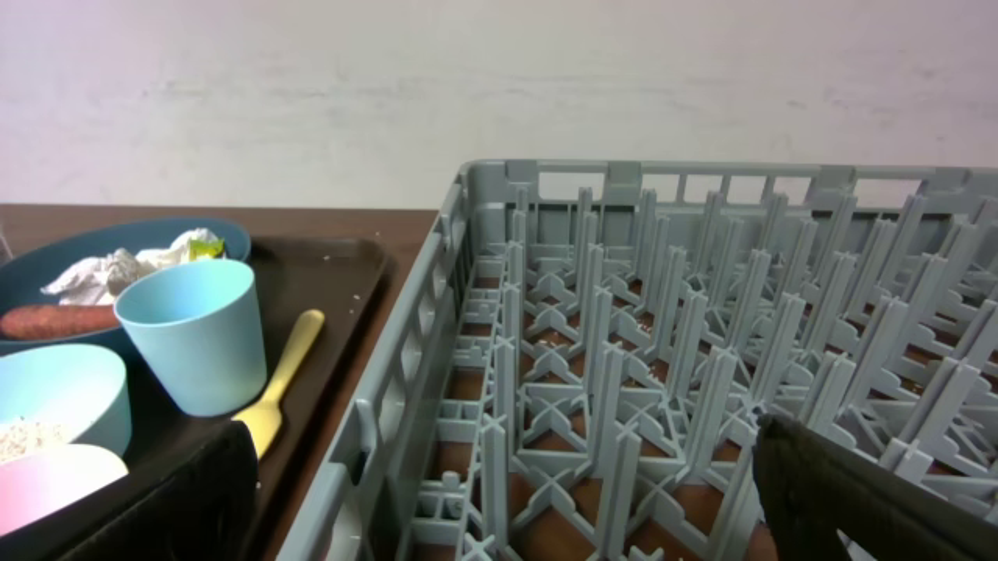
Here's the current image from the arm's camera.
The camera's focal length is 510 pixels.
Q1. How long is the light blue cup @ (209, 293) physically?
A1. 10.0cm

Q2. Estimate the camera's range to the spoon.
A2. 32.0cm

